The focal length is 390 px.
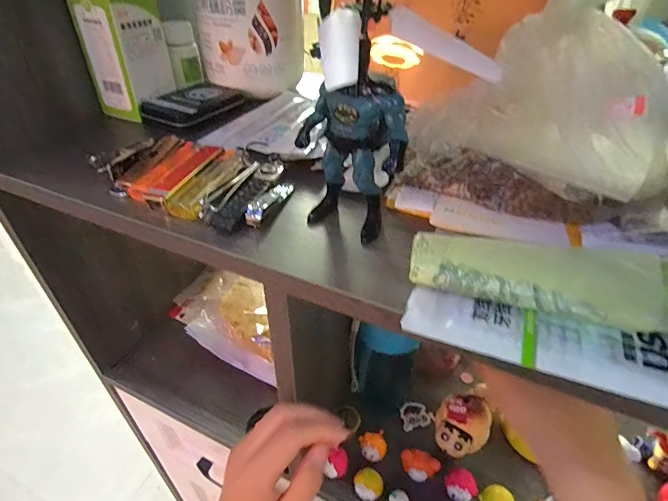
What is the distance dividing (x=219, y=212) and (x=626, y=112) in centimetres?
23.1

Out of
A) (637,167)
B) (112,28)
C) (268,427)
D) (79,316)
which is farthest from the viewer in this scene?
(79,316)

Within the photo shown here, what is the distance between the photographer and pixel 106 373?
0.486 metres

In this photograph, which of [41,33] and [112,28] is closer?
[112,28]

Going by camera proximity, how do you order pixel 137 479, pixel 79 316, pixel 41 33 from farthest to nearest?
pixel 137 479, pixel 79 316, pixel 41 33

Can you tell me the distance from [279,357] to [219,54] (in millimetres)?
306

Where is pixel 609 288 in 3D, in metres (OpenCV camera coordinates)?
(0.127, 0.018, 0.188)

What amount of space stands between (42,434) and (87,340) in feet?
5.205

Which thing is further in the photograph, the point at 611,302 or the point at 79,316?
the point at 79,316

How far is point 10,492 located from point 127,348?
1520 mm

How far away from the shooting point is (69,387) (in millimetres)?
1669

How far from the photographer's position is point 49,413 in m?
1.639

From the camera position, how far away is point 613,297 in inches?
7.28

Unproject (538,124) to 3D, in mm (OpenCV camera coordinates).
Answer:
(121, -74, 245)

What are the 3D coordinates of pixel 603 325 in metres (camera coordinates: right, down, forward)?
(0.122, 0.035, 0.184)

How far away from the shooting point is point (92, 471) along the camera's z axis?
1399mm

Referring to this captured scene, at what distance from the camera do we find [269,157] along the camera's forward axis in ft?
1.014

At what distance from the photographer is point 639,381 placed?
6.47 inches

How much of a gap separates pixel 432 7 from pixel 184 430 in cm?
58.4

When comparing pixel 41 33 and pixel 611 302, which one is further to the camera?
pixel 41 33

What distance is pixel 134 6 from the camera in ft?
1.109

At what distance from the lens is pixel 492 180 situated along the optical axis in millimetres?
254

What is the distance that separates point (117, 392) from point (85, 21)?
41.9 cm
